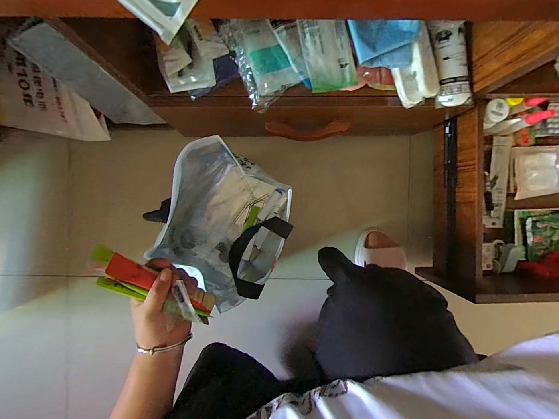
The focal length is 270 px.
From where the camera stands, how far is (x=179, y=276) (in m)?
0.32

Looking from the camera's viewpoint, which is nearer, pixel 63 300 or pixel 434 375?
pixel 434 375

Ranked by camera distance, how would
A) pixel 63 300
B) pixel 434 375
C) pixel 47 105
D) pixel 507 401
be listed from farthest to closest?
pixel 63 300 > pixel 47 105 > pixel 434 375 > pixel 507 401

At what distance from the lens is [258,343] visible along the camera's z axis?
0.61 metres

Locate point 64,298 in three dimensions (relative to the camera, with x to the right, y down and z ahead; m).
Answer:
(-0.570, 0.235, 0.714)

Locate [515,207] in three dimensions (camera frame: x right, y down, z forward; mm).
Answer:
(478, -4, 547)

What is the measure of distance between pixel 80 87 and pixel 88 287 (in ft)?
1.74

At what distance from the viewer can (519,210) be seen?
1.765ft

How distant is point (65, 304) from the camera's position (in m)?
0.73

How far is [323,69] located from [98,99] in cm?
39.9

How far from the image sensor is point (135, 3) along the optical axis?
0.16 meters

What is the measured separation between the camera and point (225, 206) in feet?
2.12

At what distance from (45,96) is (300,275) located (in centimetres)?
62.4

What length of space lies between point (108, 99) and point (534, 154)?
2.688 feet

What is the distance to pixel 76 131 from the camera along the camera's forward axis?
0.50 meters

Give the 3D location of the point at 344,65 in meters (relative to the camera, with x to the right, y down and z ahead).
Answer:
(0.092, -0.205, 0.385)

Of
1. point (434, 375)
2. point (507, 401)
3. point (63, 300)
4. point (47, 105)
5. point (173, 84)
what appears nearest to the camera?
point (507, 401)

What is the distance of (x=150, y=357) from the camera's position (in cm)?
32.1

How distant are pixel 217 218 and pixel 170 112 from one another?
0.26 meters

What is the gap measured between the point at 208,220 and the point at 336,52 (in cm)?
42.8

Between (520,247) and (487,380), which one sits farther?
(520,247)

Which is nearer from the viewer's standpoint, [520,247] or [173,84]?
[173,84]

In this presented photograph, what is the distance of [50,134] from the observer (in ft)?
1.89
